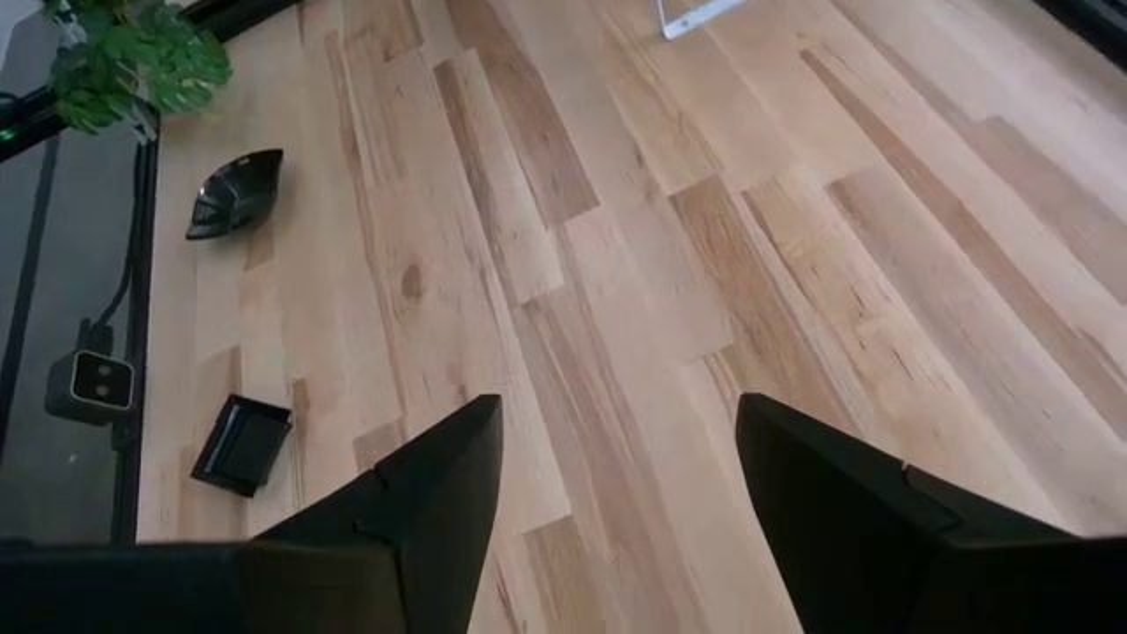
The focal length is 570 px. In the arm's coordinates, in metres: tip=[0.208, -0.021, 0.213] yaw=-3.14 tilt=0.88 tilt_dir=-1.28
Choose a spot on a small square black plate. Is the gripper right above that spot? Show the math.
Small square black plate: pixel (236, 458)
Going straight down, the gripper lands at: (733, 537)
Error right in the picture: about -0.324 m
Error up in the picture: about 0.056 m
Picture right, in the arm's axes = (cos(yaw), sin(yaw)) = (cos(-3.14), sin(-3.14)) = (-1.000, -0.002)
Picture up, in the arm's axes = (-sin(yaw), cos(yaw)) = (0.002, -1.000)
Move = error right * picture right + error up * picture up = -0.324 * (-1.000, -0.002) + 0.056 * (0.002, -1.000) = (0.324, -0.055) m
New position = tip + move = (0.208, -0.021) + (0.324, -0.055) = (0.532, -0.076) m
Length of the move = sqrt(0.324^2 + (-0.055)^2) = 0.329 m
Lined up (within 0.02 m)? 0.329 >= 0.02, so no
